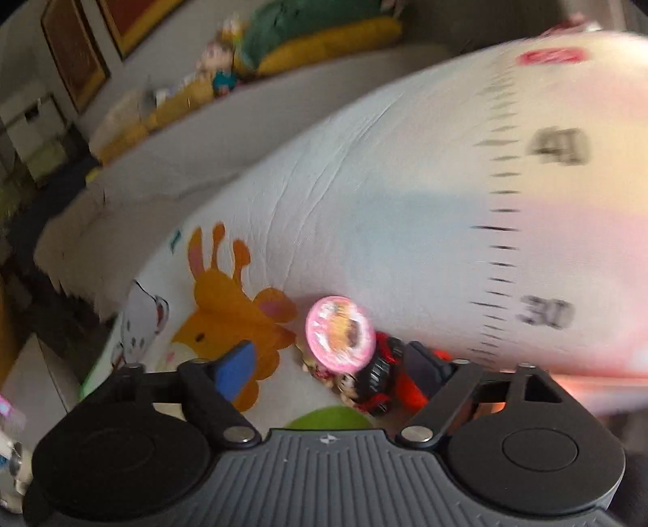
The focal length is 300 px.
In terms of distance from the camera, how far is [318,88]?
703 mm

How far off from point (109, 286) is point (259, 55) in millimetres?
860

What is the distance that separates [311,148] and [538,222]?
7.66 inches

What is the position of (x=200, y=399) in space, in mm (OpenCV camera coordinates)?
(-32, 31, 67)

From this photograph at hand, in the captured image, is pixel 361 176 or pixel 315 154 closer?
pixel 361 176

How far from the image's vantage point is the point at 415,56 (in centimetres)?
56.3

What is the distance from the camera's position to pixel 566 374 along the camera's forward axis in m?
0.148

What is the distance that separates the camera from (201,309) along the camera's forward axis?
374 millimetres

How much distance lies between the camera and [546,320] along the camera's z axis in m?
0.146

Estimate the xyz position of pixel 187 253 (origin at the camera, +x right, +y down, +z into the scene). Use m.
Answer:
(-0.175, -0.028, 0.347)

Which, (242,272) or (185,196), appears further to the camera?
(185,196)

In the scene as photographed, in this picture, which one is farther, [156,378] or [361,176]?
[361,176]

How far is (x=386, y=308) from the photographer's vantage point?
211 mm

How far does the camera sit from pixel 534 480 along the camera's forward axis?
0.035 meters

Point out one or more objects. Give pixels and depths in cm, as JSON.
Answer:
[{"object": "pink disc toy", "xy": [339, 333], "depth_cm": 21.7}, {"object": "orange giraffe", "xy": [227, 307], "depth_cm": 33.1}]

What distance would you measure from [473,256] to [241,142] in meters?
0.955

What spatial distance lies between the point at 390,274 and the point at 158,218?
113.5 cm

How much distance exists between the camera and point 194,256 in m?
0.335
